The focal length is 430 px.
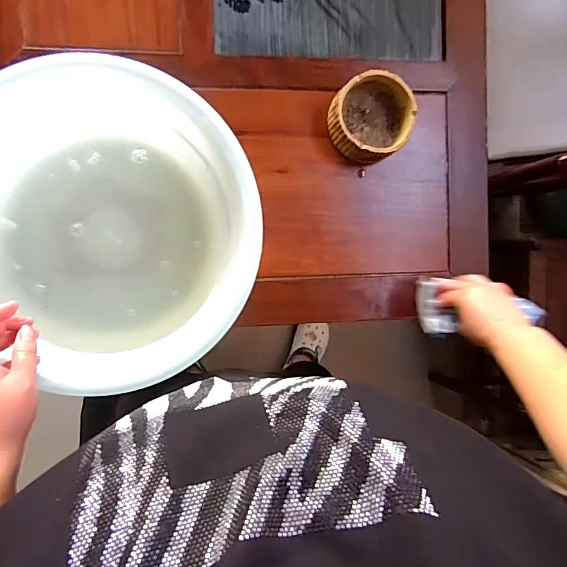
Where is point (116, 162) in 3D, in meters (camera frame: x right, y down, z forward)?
(-0.217, -0.155, 0.539)

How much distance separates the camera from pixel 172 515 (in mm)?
233

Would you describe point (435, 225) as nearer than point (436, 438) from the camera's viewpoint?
No

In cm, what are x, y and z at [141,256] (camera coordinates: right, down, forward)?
(-19.5, -3.6, 56.8)

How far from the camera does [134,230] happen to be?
56.1 cm

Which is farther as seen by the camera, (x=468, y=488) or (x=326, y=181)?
(x=326, y=181)

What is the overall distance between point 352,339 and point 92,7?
3.451 feet

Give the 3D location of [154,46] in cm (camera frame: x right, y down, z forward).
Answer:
(-18.9, -34.1, 61.4)

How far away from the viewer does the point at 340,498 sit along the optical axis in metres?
0.237

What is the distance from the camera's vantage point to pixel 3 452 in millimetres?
357

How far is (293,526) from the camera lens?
0.228m

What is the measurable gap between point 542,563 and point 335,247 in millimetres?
517

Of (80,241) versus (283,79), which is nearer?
(80,241)

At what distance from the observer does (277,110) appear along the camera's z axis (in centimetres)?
63.2

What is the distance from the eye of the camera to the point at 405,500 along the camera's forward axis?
0.227 m

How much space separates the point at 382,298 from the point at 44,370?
0.491m

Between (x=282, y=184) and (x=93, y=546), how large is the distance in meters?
0.529

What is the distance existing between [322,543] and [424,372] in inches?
50.24

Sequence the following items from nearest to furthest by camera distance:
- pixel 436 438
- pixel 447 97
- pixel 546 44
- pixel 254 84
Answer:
pixel 436 438 < pixel 254 84 < pixel 447 97 < pixel 546 44

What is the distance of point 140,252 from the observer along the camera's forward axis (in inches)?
22.33

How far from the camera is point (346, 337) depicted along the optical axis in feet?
4.419

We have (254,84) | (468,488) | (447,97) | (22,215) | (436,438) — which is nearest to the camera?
(468,488)

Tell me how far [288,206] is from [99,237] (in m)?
0.278
